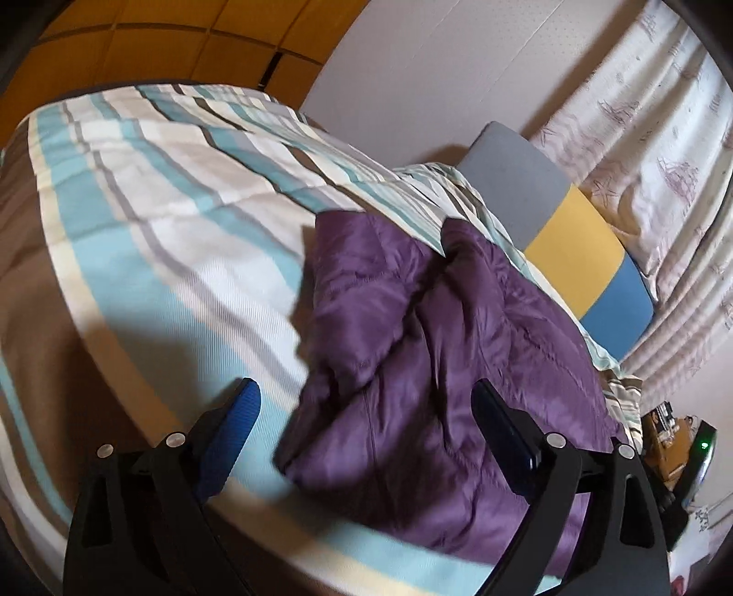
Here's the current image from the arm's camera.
depth from camera for point (278,510)
In m, please. Reply in plain English.
Answer:
As far as I can tell, point (278,510) is 0.087 meters from the camera.
distance from camera to point (385,435) (m)? Reply in plain English.
Answer:
In this image, the depth of point (385,435) is roughly 0.111 meters.
In this picture, how far from the camera is point (300,209) (m)? Reply in plain English.
Answer:
The scene depth at point (300,209) is 0.245 meters.
Which of point (193,178) and point (318,175) is at the greater distance from the camera? Reply in plain English.
Answer:
Between point (193,178) and point (318,175), the one lying at greater depth is point (318,175).
Work out how far point (274,438) is from the camera's viewpoint. In m, please. Reply in plain English.
Answer:
As far as I can tell, point (274,438) is 0.107 meters from the camera.
